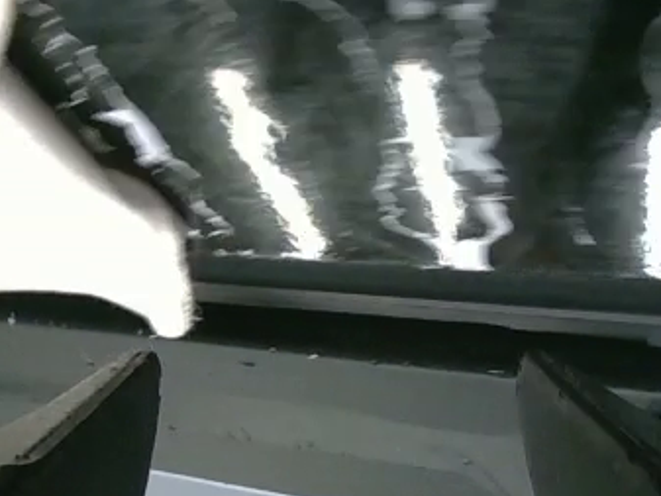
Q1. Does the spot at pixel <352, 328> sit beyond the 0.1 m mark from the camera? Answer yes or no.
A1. yes

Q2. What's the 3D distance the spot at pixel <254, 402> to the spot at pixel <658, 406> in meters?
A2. approximately 0.124 m

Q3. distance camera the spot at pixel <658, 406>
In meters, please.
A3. approximately 0.179 m

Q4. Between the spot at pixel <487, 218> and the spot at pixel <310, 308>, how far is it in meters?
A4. approximately 0.074 m

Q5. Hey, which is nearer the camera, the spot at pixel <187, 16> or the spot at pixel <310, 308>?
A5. the spot at pixel <187, 16>

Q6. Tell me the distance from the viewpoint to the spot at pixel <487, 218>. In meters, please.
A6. approximately 0.144 m

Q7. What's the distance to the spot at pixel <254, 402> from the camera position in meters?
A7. approximately 0.247 m

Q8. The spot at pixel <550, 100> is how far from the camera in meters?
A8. approximately 0.117 m

